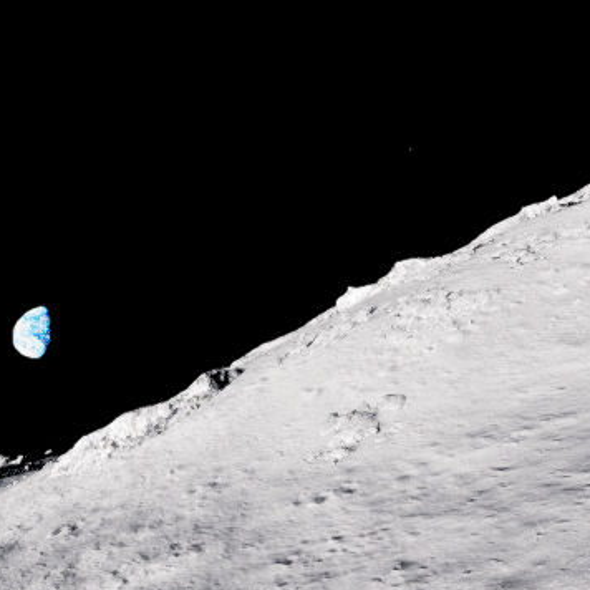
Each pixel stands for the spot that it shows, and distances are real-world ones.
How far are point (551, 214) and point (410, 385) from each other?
30009 mm

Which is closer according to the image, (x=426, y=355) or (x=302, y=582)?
(x=302, y=582)

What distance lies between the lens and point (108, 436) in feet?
134

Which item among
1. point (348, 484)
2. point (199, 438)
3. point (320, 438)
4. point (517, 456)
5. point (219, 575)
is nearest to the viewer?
point (517, 456)

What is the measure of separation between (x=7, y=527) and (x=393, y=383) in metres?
24.3

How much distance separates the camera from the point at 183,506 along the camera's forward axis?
24923 mm

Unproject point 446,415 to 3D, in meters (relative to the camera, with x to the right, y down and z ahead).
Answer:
(6.55, 5.08, 22.29)

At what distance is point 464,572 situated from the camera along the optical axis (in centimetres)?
1143

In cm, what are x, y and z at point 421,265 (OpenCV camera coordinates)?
(1344, -306, 5400)

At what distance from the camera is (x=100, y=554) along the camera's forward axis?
23307 millimetres

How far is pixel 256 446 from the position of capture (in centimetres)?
2848

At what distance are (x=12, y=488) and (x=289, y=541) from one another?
42703mm

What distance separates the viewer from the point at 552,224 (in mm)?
42832

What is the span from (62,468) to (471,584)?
40579 mm

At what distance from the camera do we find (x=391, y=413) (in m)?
24.7

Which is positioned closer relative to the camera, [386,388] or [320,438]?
[320,438]

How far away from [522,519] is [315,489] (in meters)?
9.72

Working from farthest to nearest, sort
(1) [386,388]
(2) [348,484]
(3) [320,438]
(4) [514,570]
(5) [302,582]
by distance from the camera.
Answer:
(1) [386,388] → (3) [320,438] → (2) [348,484] → (5) [302,582] → (4) [514,570]

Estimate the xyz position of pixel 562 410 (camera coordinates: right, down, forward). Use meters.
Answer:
(9.47, 4.04, 17.98)

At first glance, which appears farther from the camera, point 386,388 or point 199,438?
point 199,438

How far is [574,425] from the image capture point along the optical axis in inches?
643

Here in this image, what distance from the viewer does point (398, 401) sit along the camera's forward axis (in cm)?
2524

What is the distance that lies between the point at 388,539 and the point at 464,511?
2197mm
